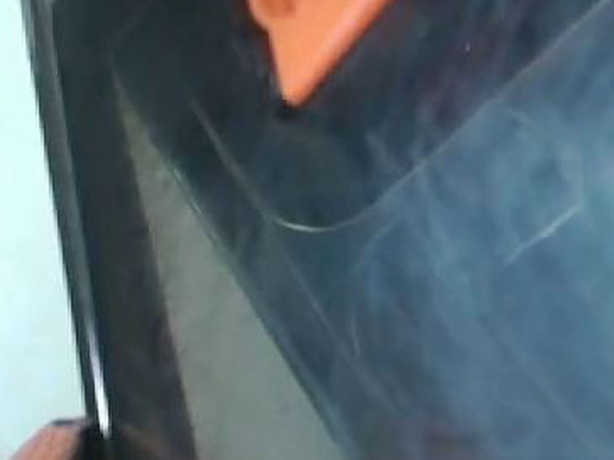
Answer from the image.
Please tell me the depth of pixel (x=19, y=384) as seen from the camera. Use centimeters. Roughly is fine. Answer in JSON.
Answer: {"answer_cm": 33}
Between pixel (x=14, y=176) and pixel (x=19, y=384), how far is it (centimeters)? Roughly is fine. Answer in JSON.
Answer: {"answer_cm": 8}
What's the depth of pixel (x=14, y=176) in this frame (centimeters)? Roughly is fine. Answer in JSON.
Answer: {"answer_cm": 32}
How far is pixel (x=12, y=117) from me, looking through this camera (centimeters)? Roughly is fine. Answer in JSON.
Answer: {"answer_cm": 32}
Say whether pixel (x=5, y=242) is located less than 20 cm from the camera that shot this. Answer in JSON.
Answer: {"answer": false}
